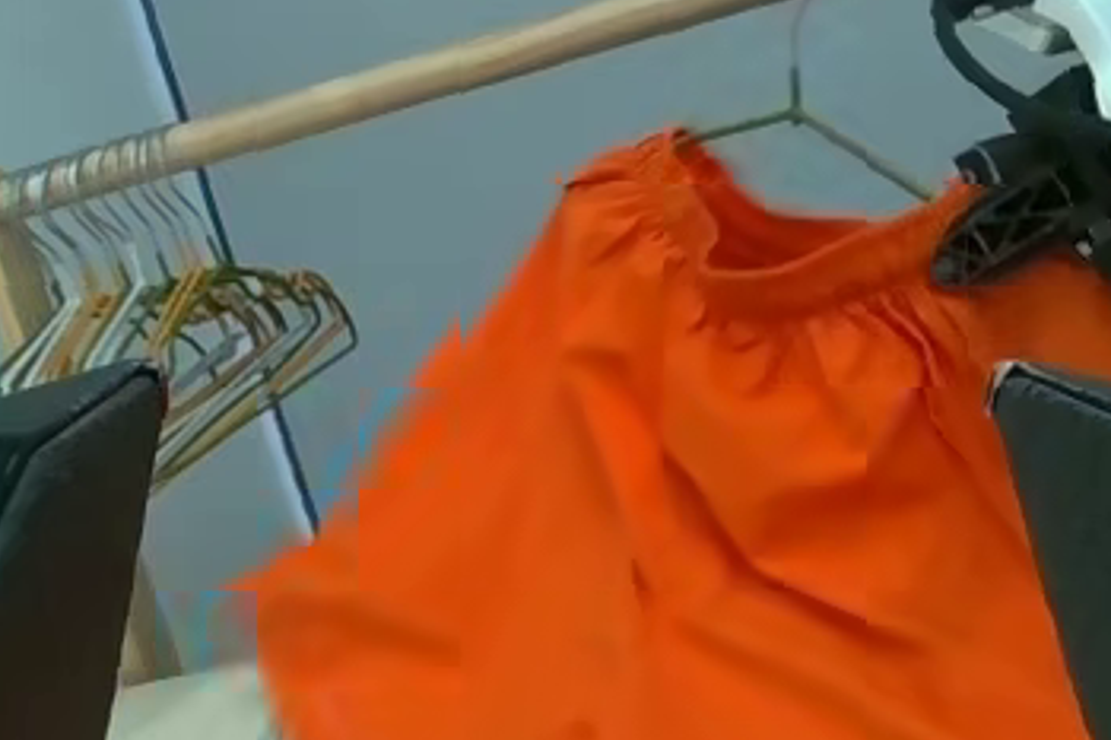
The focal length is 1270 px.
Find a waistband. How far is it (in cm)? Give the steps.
Pixel: (731, 255)
Endpoints: (658, 211), (929, 262)
Size in the image = √((929 - 658)² + (262 - 211)²) = 276 px
Physical size ≈ 11.8 cm
Depth = focal length · physical size / size in the image = 1270 · 11.8 / 276 = 54.3 cm
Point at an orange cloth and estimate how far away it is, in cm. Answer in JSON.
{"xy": [668, 608], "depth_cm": 49.6}
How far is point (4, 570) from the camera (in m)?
0.07
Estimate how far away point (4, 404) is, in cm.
9.1
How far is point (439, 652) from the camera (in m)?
0.56
